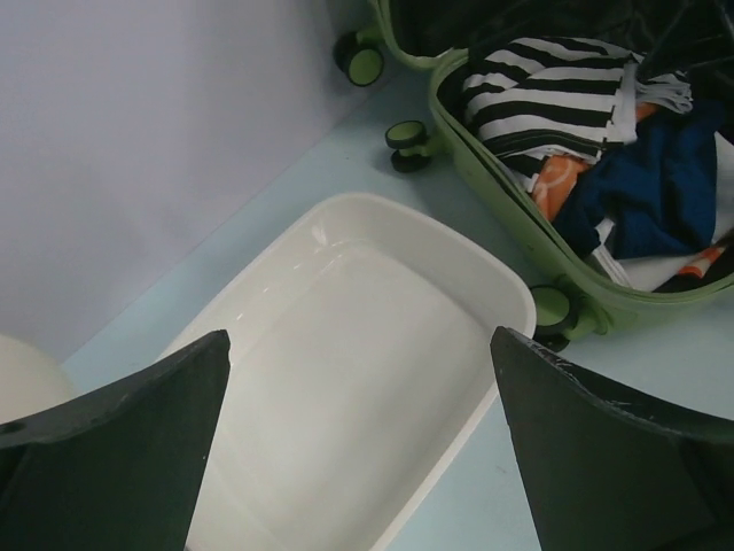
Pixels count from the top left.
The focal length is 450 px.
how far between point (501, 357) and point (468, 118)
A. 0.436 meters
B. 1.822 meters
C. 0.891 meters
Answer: A
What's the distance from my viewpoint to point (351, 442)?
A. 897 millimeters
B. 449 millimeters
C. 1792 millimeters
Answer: B
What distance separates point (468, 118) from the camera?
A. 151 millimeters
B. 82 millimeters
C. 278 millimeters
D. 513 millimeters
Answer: D
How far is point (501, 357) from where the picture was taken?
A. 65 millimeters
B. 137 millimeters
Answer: B
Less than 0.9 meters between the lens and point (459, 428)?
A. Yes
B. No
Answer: A
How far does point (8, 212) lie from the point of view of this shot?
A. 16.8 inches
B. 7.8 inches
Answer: A
